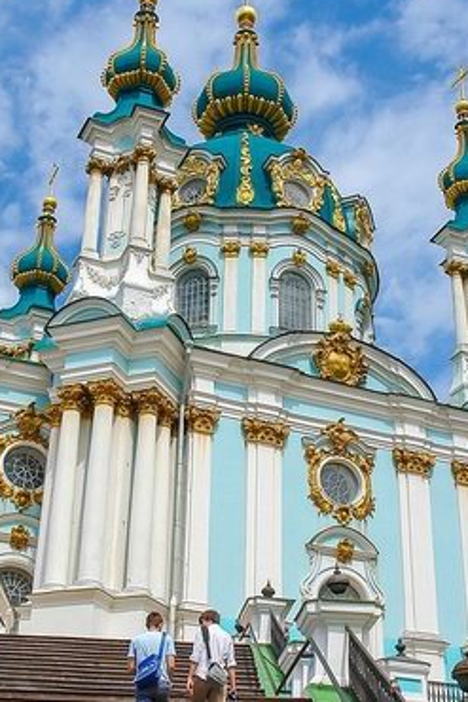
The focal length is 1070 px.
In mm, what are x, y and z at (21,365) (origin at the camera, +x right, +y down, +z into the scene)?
(-5890, 400, 29960)

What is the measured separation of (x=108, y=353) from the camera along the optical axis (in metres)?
26.4

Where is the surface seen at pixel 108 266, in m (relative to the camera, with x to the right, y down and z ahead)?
(-3.42, -2.30, 29.49)

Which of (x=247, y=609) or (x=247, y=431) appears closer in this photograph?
(x=247, y=609)

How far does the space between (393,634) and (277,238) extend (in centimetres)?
1322

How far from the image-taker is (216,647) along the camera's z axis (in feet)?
34.1

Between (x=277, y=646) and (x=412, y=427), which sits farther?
(x=412, y=427)

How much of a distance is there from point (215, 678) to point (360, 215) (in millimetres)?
30115

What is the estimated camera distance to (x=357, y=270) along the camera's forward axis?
36.7 m

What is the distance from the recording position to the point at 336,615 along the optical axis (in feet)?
46.5

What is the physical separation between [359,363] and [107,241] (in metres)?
7.99

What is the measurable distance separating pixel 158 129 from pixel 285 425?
9.69 m

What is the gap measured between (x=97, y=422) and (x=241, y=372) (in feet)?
14.7

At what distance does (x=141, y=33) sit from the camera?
34.0 m

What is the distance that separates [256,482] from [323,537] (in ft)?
7.47

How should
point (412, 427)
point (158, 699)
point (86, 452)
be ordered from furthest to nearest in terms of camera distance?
1. point (412, 427)
2. point (86, 452)
3. point (158, 699)

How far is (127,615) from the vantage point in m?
23.7

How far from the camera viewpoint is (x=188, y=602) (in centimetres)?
2467

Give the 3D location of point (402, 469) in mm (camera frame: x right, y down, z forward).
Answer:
(4715, 3312, 29838)

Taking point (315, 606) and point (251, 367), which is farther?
point (251, 367)

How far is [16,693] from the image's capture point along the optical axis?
1307 cm

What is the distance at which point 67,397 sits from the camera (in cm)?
2600

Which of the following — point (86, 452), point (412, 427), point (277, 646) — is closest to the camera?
point (277, 646)
